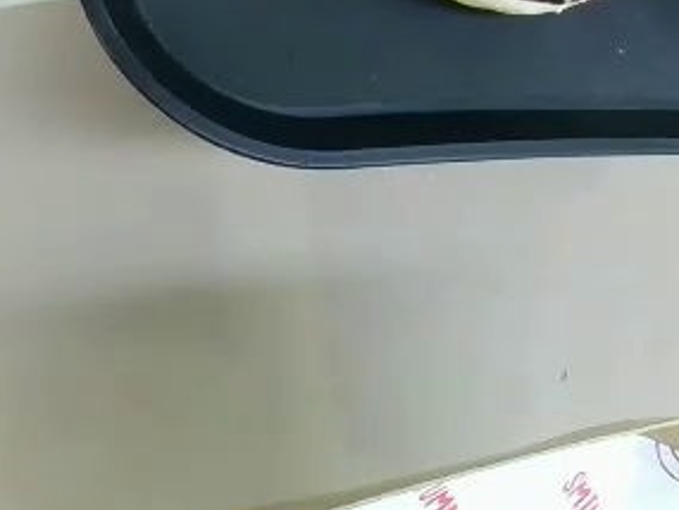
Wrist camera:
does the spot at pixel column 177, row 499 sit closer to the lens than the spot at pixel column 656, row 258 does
Yes
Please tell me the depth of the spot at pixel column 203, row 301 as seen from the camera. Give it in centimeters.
About 33.6 cm
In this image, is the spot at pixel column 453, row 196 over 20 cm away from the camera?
Yes
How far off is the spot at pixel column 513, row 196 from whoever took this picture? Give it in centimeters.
About 37.4 cm
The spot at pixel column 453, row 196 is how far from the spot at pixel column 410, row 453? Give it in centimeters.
About 11.1 cm
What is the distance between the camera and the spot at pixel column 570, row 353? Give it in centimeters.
About 38.4 cm
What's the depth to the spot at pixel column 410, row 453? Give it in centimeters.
About 36.2 cm
